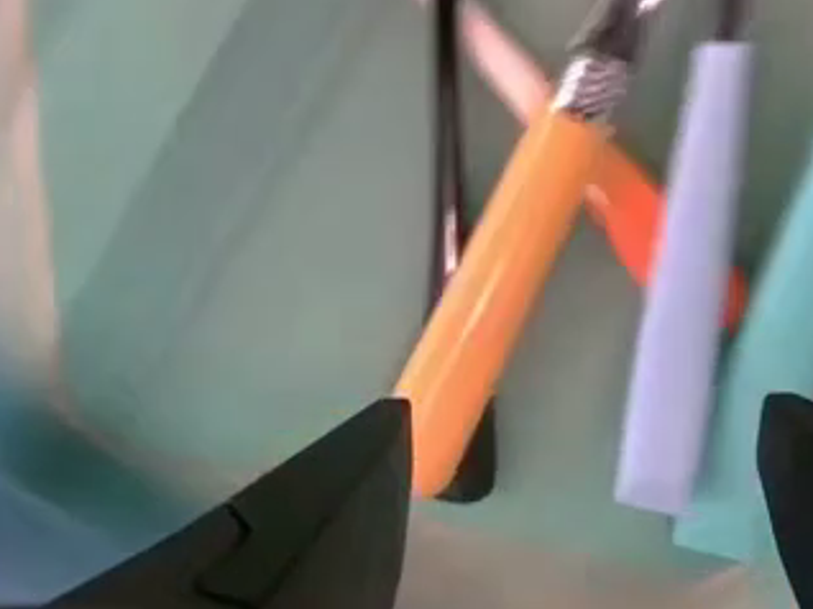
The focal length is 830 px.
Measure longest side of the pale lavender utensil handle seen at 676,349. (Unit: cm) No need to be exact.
8 cm
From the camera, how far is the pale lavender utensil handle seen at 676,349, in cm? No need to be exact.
15 cm
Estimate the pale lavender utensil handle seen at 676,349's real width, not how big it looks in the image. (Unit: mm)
12 mm
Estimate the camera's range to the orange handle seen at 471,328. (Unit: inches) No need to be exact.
6 in
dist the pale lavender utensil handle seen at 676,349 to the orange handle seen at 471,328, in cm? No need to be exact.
4 cm
